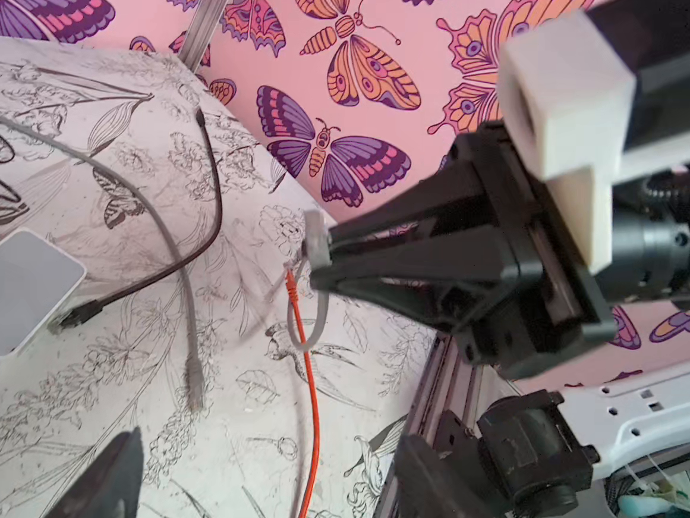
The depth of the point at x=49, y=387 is 27 centimetres.
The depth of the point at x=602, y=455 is 40 centimetres.
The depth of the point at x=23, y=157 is 37 centimetres.
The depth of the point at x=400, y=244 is 20 centimetres.
